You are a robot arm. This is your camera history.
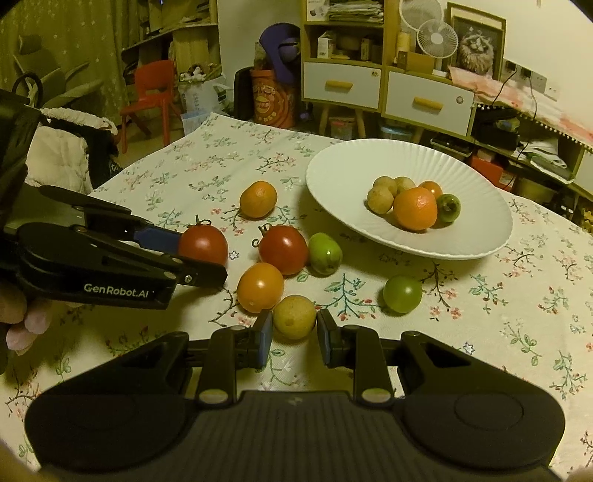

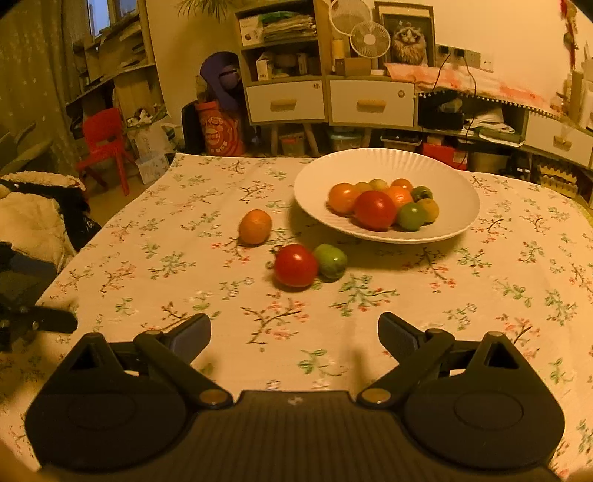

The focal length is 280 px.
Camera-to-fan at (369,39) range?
36 inches

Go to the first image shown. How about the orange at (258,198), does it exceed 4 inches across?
No

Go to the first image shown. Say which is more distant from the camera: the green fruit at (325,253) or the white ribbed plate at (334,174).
The white ribbed plate

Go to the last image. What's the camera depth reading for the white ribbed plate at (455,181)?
11 inches

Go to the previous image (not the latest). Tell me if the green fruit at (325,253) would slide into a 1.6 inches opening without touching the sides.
Yes

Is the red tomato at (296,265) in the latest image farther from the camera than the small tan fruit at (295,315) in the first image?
Yes

